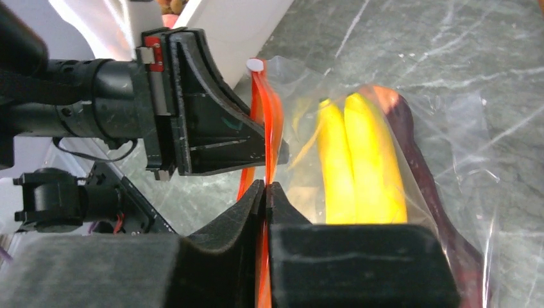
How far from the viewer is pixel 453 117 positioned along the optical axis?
0.27 meters

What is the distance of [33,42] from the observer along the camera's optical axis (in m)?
0.16

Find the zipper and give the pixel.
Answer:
(268, 122)

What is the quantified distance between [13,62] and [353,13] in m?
0.32

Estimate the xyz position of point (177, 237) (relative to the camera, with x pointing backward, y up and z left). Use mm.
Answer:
(-33, -10, 12)

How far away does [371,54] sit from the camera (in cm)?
31.8

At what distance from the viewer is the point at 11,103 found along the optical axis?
0.18 metres

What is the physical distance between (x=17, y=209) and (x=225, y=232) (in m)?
0.42

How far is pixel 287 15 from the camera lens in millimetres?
376

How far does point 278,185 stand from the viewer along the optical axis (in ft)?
0.43

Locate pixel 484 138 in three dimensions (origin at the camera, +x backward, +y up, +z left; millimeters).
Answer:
(-259, 13, -195)

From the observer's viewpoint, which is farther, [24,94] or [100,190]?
[100,190]

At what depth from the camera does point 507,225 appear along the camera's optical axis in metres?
0.24

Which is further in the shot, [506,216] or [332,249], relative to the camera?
[506,216]

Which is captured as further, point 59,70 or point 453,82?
point 453,82

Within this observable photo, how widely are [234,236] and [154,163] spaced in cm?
13.8

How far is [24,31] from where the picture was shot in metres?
0.15

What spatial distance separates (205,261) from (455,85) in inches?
12.29
